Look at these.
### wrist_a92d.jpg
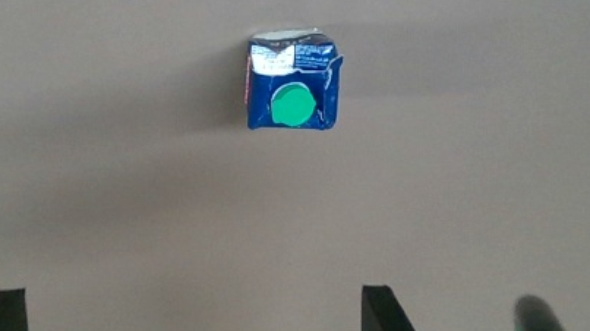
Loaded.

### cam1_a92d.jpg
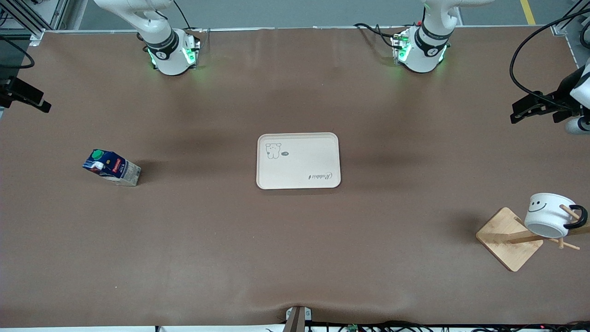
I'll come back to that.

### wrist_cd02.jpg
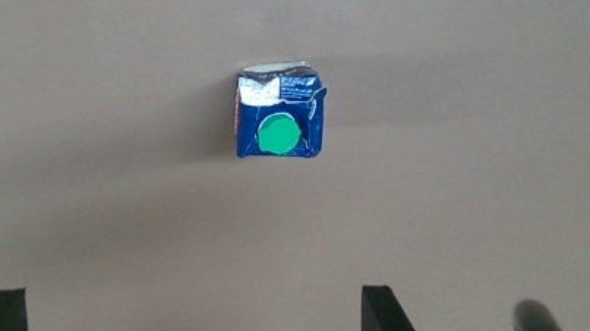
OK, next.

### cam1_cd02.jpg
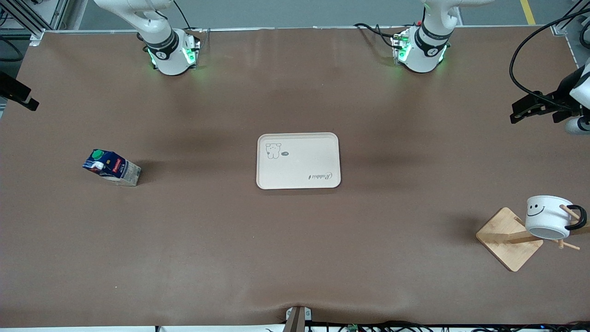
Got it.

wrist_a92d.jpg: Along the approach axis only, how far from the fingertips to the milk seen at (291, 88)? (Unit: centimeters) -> 26
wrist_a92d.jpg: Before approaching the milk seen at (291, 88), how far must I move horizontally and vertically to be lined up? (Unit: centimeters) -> 6 to the right / 3 up
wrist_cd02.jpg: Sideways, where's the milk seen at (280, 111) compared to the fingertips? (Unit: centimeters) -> 5 to the right
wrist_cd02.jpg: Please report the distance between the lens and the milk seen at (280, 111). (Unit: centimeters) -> 45
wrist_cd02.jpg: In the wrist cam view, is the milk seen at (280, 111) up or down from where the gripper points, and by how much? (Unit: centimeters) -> 1 up
